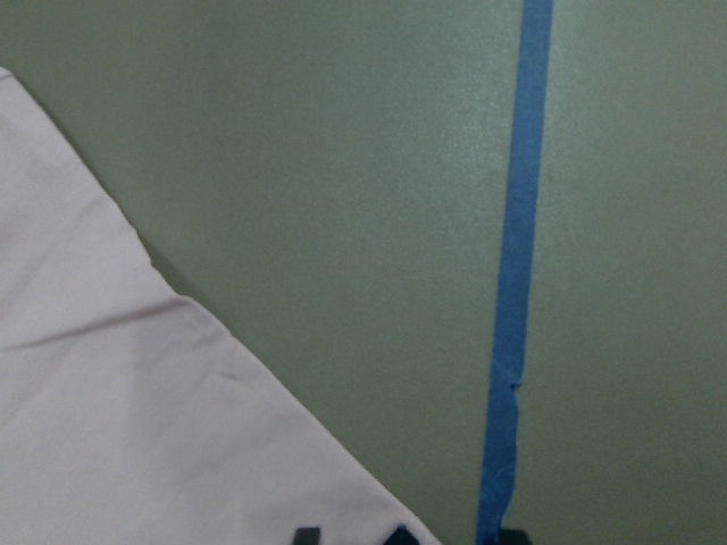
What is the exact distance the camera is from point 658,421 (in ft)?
0.522

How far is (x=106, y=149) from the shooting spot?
184 millimetres

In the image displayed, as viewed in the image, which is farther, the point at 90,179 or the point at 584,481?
the point at 90,179

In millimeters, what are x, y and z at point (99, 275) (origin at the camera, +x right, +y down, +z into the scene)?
(-89, 2, 175)

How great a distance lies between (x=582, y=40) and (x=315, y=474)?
0.171 metres

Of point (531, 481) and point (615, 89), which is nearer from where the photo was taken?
point (531, 481)

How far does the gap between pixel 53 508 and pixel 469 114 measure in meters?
0.185

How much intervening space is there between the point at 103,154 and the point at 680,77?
0.201 meters

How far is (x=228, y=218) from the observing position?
177mm

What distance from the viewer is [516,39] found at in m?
0.185

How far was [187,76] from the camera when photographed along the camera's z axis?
0.188 meters

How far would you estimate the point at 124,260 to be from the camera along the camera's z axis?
6.93 inches

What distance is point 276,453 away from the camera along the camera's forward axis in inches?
6.38

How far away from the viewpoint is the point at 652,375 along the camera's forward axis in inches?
6.37

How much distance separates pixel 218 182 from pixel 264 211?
0.019 m

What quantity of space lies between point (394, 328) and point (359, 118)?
0.074 metres

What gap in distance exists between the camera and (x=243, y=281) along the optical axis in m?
0.173

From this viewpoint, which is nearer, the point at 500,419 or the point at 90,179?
the point at 500,419

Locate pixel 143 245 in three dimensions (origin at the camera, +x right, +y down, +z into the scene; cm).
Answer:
(-7.4, -0.8, 17.7)

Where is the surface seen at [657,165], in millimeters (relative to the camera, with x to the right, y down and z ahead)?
(97, -35, 174)

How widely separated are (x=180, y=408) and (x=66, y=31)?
0.145 metres
